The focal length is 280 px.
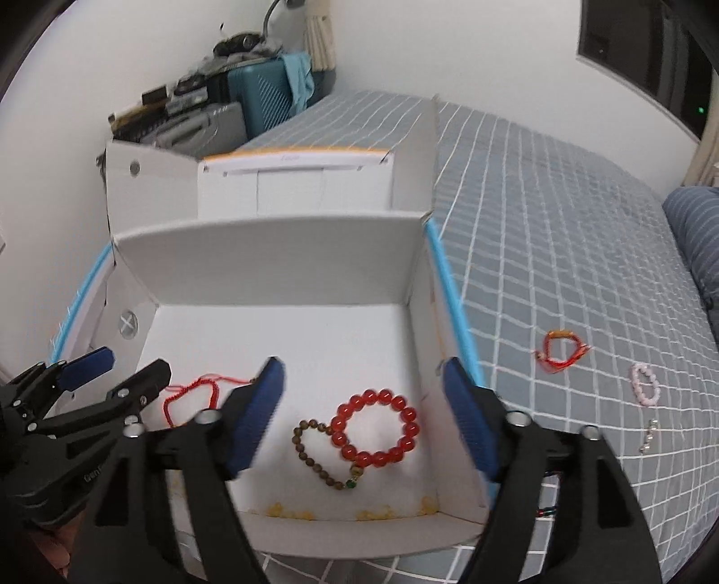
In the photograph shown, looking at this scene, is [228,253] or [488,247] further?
[488,247]

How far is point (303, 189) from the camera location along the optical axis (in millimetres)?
411

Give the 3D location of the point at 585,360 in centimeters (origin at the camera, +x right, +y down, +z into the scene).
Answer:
(26.9, 8.3, 25.2)

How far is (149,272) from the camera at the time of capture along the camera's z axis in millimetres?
241

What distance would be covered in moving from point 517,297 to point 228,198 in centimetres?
46.2

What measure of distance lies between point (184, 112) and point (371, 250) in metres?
0.783

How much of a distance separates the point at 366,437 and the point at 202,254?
22.5cm

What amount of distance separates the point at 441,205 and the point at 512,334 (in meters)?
0.276

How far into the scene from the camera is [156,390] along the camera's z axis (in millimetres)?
117

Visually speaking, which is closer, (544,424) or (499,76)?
(544,424)

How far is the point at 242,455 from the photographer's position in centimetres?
6.6

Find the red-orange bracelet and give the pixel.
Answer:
(561, 353)

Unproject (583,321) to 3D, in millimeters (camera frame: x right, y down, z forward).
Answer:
(301, 40, 293)

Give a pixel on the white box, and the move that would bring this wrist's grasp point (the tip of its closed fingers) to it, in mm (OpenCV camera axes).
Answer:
[269,264], offset (-92, -63, 120)

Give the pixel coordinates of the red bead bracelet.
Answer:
[376,426]

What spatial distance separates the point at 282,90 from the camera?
2.410 feet

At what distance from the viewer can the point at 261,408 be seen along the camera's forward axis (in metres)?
0.086

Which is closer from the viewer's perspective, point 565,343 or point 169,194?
point 565,343

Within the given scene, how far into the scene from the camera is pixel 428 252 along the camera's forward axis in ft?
0.700

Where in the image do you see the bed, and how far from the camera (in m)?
(561, 216), 0.482 m

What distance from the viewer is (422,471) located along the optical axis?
191 millimetres
